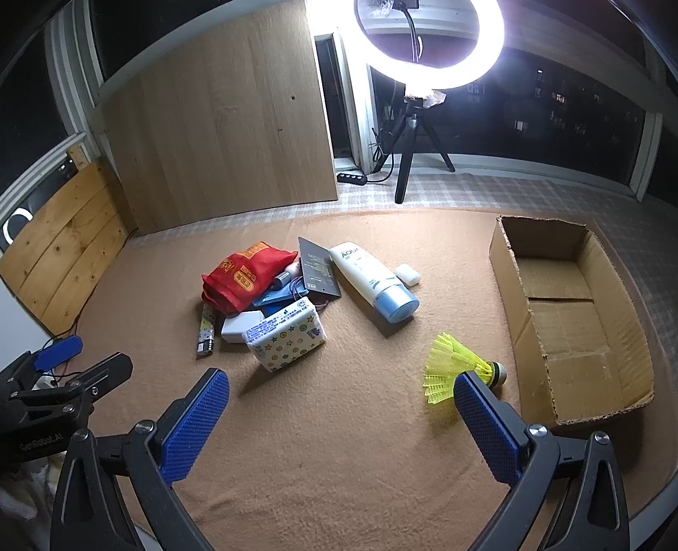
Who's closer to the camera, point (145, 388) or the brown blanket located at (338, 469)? brown blanket located at (338, 469)
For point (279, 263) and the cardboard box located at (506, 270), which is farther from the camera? point (279, 263)
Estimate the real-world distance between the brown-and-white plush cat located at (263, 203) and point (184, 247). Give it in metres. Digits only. can't see any brown-and-white plush cat
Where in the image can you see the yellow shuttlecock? (450, 365)
